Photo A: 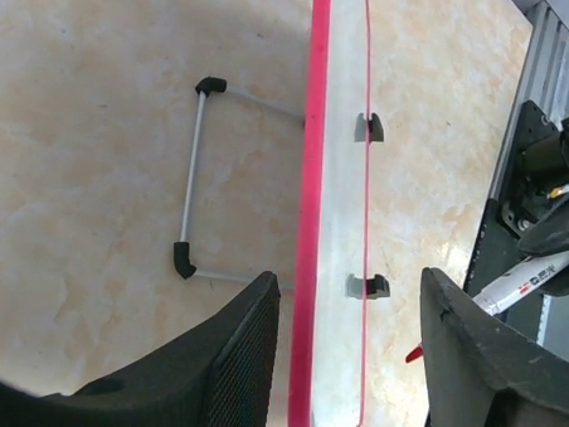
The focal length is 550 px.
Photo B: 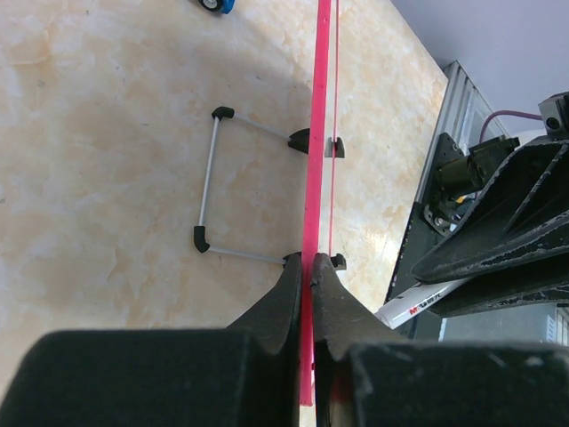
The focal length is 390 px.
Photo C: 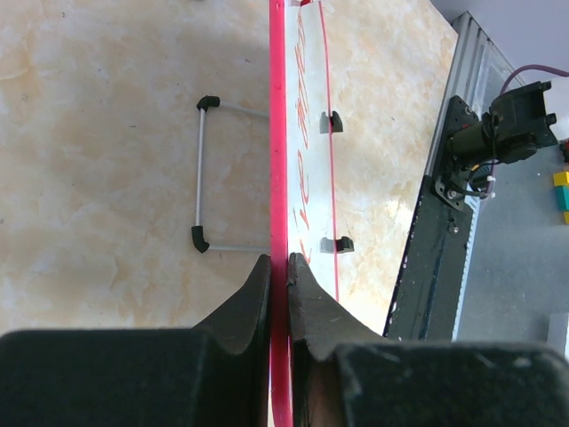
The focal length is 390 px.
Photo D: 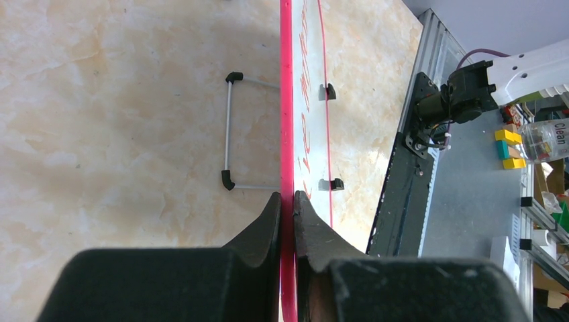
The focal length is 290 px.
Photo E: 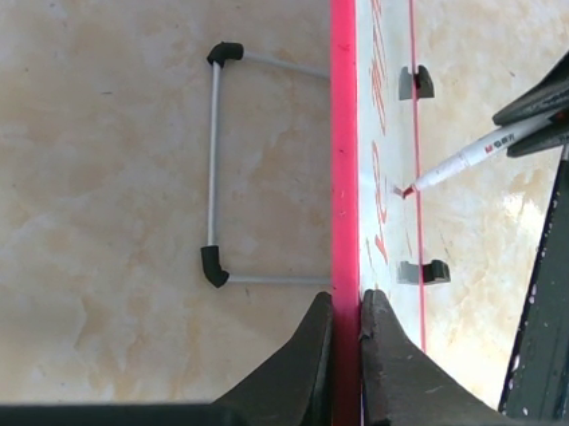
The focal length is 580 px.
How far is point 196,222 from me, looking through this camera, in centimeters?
Approximately 36.2 cm
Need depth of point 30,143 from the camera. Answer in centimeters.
Approximately 33.0 cm
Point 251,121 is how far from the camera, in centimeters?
Approximately 39.2 cm
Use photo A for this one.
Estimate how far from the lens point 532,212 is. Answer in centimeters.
Approximately 61.2 cm
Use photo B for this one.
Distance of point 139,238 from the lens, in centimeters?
Approximately 34.3 cm
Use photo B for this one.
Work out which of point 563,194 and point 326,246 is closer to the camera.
Point 563,194
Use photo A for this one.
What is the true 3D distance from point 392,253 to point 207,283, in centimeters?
Approximately 18.6 cm
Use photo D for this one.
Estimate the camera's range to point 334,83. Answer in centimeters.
Approximately 49.8 cm
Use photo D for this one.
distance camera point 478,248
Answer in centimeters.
Approximately 65.3 cm
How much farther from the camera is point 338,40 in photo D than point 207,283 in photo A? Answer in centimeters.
13.0 cm
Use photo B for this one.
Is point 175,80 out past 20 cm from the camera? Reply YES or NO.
YES
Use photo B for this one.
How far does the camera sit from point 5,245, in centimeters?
Approximately 28.8 cm
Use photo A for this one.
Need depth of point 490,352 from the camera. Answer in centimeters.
Approximately 8.6 cm
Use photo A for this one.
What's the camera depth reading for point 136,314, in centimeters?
Approximately 36.6 cm
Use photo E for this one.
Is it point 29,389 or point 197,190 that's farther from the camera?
Point 197,190
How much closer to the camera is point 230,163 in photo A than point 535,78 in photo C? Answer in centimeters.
37.4 cm
